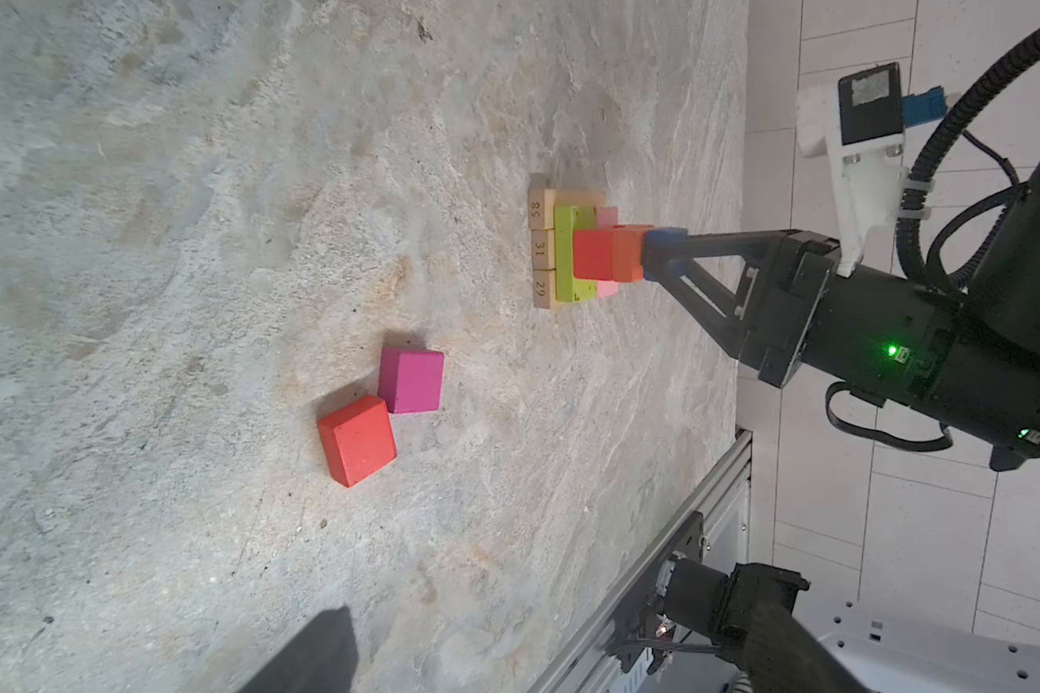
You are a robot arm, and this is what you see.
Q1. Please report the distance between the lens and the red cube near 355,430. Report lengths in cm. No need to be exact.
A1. 25 centimetres, roughly.

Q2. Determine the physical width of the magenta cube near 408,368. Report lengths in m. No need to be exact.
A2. It's about 0.03 metres across.

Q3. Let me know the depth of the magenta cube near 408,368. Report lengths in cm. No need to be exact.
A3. The camera is 27 centimetres from the magenta cube near 408,368.

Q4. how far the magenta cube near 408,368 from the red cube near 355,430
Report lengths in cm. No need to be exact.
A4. ~4 centimetres

